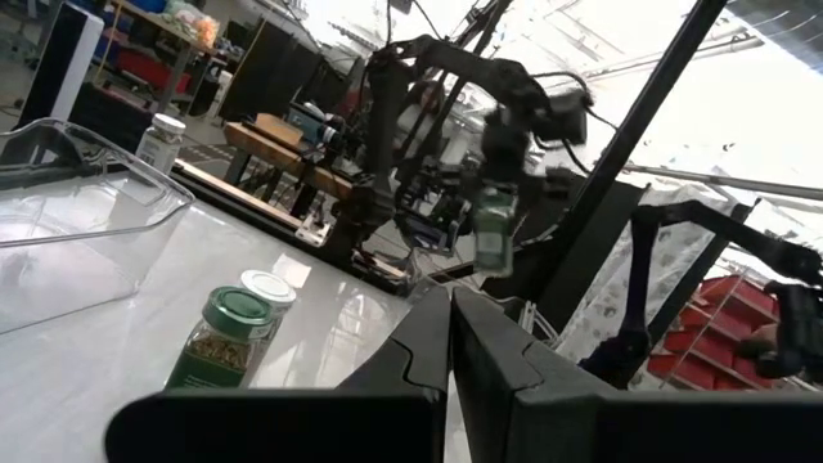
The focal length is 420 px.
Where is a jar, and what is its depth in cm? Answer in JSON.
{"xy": [224, 351], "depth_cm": 26.4}
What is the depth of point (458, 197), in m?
0.631
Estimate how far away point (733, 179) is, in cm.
362.0
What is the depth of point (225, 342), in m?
0.262
